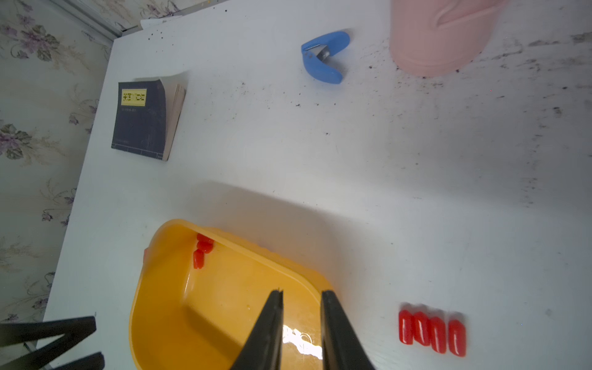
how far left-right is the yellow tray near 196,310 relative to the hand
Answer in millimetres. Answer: Close to 139 millimetres to the left.
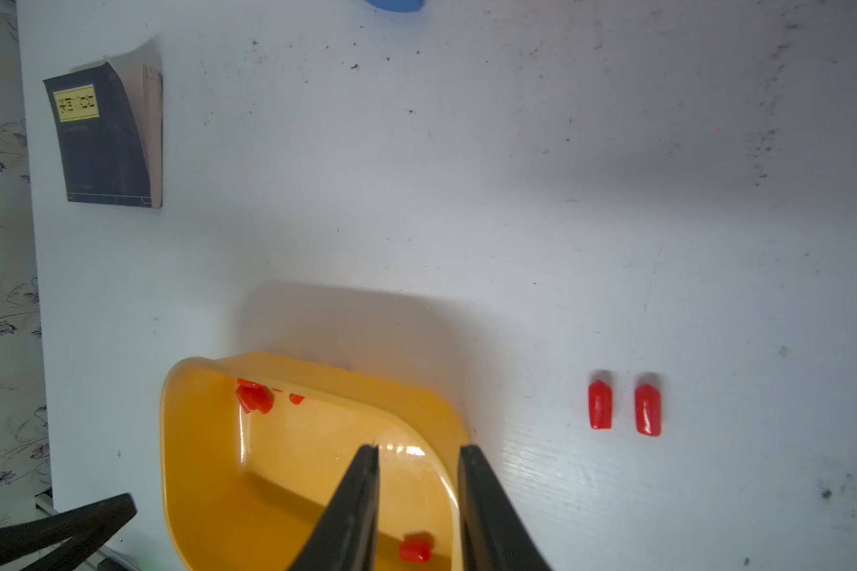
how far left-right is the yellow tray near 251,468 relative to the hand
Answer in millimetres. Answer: Close to 150 millimetres to the left.
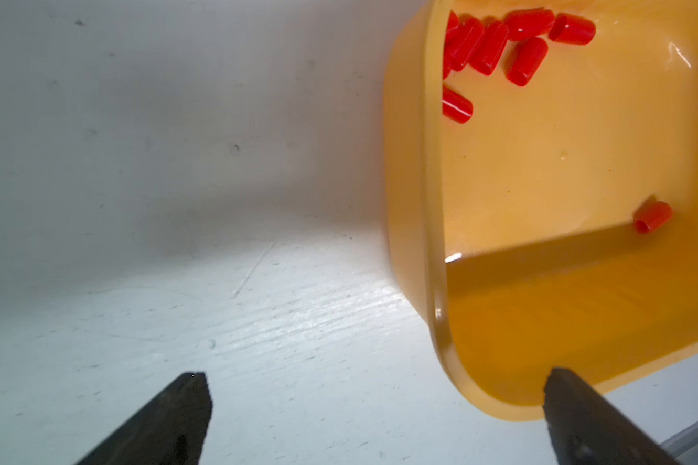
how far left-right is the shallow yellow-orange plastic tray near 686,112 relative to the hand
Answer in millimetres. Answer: Close to 203 millimetres to the right.
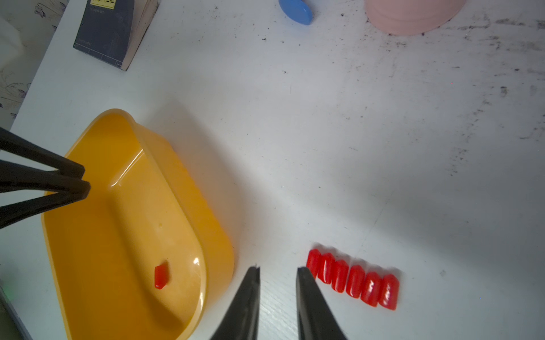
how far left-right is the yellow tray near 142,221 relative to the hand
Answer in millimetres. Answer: Close to 176 millimetres to the left.
